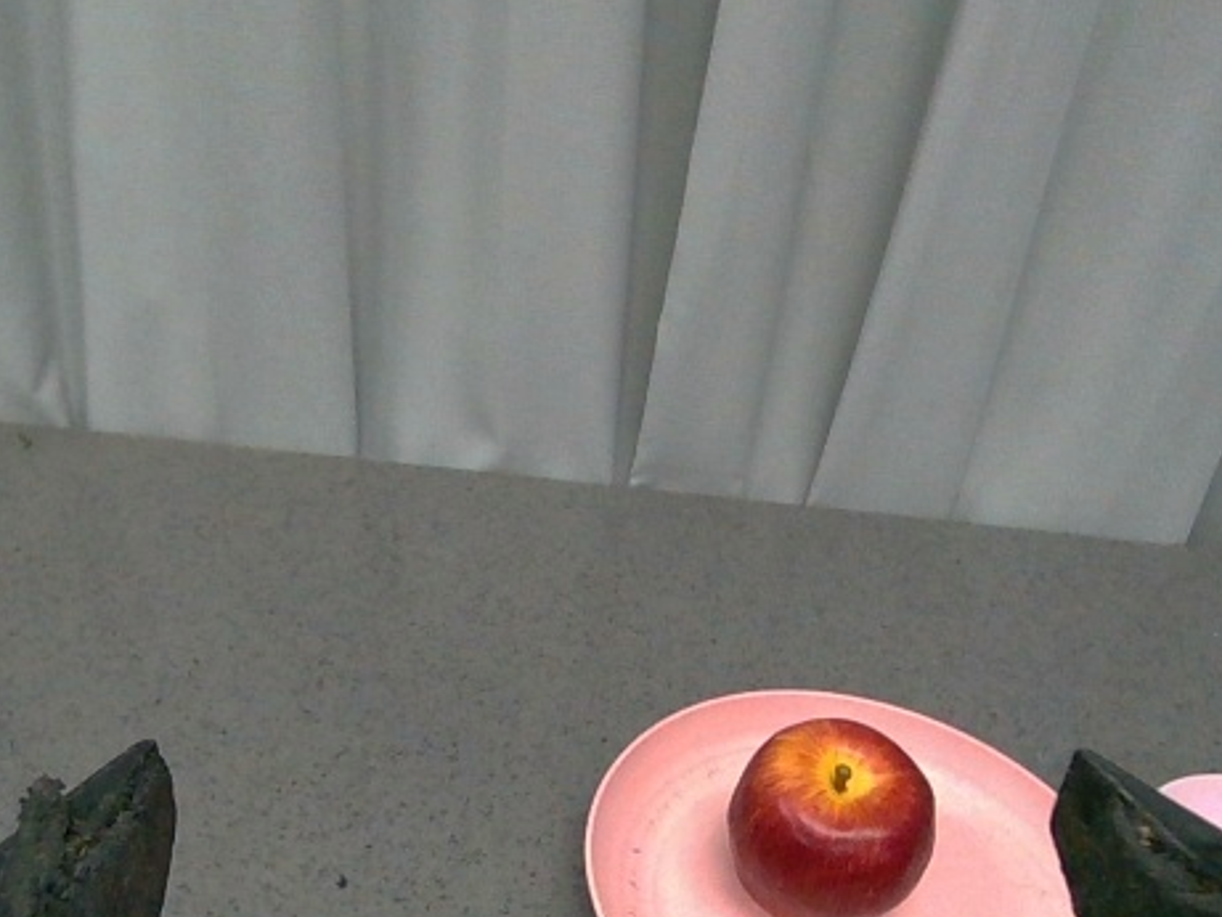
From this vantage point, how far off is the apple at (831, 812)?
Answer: 16 inches
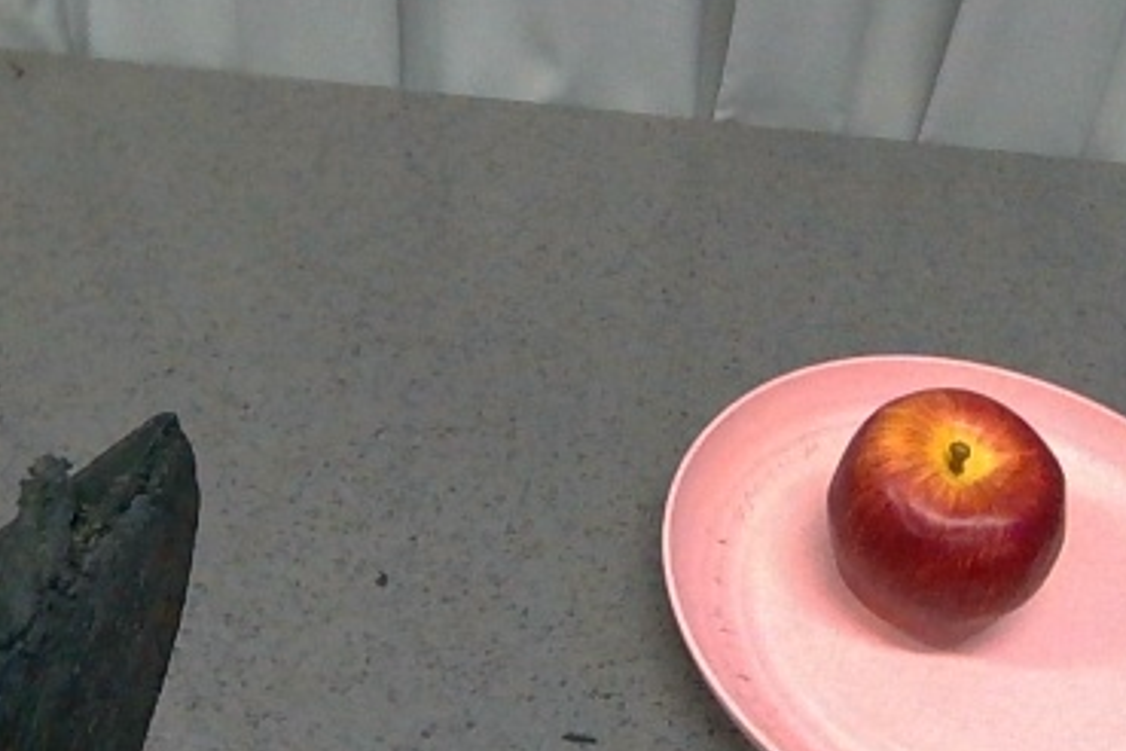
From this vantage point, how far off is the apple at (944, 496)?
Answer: 16 inches
